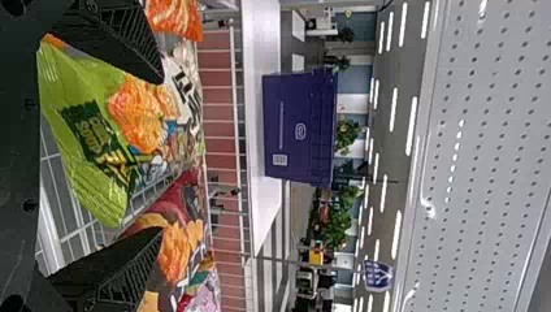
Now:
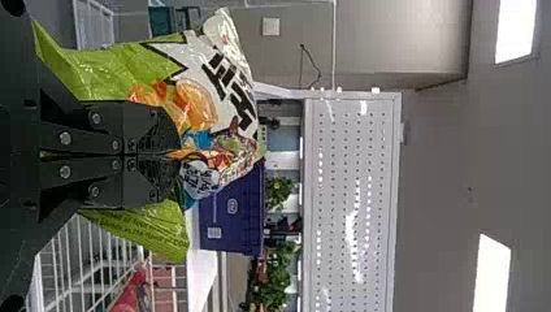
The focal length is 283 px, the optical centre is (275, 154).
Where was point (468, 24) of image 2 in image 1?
out of view
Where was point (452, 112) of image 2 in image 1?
out of view
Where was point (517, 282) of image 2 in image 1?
out of view
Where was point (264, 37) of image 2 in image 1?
out of view
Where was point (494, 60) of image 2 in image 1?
out of view
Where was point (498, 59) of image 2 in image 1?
out of view
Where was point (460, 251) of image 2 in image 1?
out of view
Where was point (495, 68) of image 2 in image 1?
out of view
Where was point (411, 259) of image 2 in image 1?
hidden
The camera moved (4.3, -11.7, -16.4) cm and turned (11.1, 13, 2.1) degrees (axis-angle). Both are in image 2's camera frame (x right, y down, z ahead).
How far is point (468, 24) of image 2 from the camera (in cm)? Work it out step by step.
Match in image 1: out of view, so can't triangulate
Depth ~ 210.7 cm
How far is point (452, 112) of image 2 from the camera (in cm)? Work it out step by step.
Match in image 1: out of view, so can't triangulate
Depth ~ 233.1 cm
